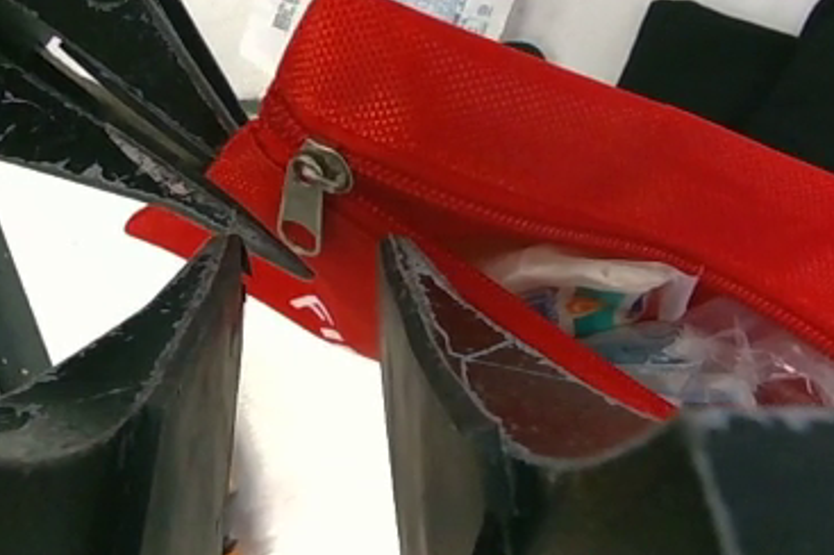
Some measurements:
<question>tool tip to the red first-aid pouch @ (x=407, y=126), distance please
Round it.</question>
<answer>The fingertips are 3 centimetres from the red first-aid pouch @ (x=407, y=126).</answer>
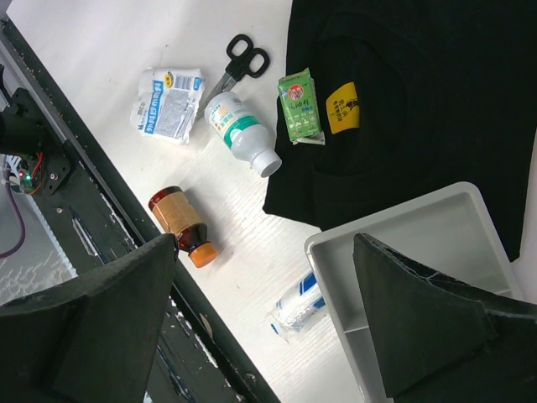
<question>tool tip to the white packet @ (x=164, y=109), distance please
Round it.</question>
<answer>The fingertips are 32 centimetres from the white packet @ (x=164, y=109).</answer>
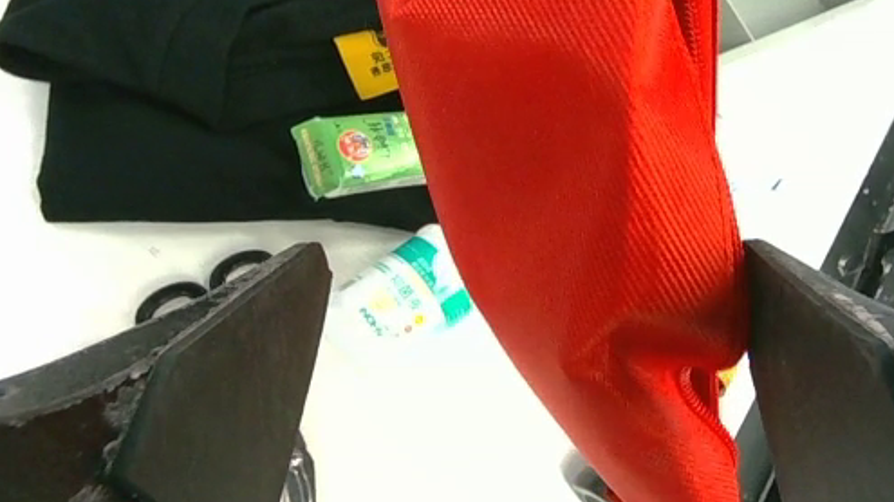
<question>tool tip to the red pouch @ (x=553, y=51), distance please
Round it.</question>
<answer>The fingertips are 5 centimetres from the red pouch @ (x=553, y=51).</answer>
